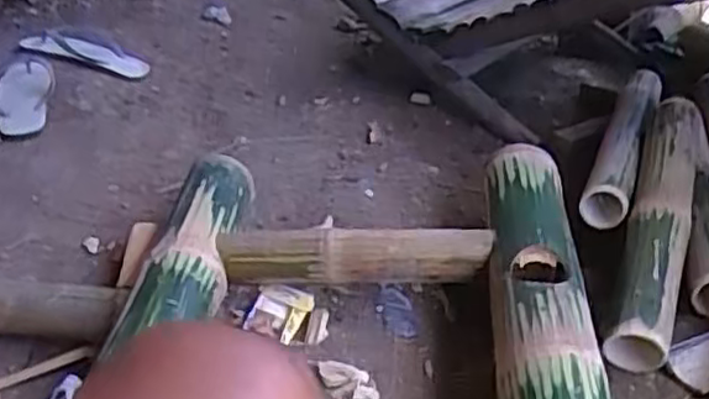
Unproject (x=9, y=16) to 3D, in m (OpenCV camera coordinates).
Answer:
(-0.788, -0.414, 1.949)

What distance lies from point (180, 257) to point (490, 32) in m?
0.860

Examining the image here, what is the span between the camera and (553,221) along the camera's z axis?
1.028m

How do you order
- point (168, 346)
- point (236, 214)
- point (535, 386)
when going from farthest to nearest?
point (236, 214) > point (535, 386) > point (168, 346)

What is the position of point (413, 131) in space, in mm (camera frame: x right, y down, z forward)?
(115, -130, 1581)

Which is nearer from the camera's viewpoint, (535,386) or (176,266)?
(535,386)

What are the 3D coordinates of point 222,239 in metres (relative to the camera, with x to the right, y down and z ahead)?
(-0.165, 0.051, 1.030)

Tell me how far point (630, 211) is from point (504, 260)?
0.794ft

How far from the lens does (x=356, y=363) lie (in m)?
0.966

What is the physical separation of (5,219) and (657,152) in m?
0.975

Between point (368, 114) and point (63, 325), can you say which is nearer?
point (63, 325)

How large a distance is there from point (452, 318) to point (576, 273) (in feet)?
0.544

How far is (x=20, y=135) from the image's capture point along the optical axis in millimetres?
1414

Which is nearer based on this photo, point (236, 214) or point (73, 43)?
point (236, 214)

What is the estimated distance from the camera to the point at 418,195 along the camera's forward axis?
128.7cm

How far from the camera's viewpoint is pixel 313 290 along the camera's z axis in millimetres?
1039

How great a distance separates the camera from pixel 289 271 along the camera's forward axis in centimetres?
102.9

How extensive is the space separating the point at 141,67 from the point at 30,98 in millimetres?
251

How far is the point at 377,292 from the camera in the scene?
1.038m

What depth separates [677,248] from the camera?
3.349 ft

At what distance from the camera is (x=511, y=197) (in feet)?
3.472

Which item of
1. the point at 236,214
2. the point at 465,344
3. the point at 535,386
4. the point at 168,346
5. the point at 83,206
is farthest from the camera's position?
the point at 83,206

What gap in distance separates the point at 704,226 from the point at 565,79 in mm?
882
